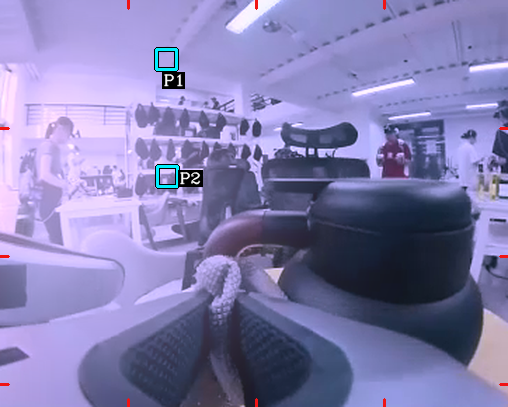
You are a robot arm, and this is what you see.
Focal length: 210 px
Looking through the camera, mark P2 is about 8.1 feet away.
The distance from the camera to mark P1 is 8.8 feet.
